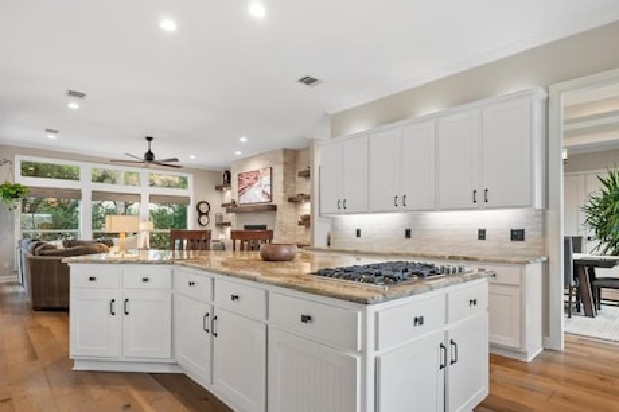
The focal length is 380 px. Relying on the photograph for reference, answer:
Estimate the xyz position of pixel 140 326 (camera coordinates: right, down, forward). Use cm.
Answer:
(-126, 90, 274)

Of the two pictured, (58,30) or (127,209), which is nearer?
(58,30)

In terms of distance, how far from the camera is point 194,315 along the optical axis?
2.48 metres

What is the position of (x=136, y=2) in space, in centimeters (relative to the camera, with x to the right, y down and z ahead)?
(-132, -154, 297)

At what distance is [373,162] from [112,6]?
3006 mm

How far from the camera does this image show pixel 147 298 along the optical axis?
108 inches

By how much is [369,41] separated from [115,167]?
7618 millimetres

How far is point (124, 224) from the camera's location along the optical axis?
9.96ft

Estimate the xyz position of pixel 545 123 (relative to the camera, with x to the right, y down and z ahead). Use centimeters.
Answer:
(213, -73, 349)

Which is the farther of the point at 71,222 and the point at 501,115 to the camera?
the point at 71,222

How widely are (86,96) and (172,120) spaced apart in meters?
1.41

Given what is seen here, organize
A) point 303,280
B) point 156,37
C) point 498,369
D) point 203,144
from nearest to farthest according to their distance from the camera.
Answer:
1. point 303,280
2. point 498,369
3. point 156,37
4. point 203,144

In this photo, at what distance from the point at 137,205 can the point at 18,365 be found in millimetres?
7090

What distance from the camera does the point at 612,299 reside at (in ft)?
18.6

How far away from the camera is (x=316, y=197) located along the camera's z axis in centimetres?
631

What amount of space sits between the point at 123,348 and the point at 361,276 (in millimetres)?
2067

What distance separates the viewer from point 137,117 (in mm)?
6059

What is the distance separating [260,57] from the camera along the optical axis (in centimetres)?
397

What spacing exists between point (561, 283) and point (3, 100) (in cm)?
698

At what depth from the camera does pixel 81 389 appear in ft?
8.10

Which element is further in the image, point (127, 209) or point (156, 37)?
point (127, 209)

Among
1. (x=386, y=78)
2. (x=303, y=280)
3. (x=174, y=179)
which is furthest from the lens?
(x=174, y=179)

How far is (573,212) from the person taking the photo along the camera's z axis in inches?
290
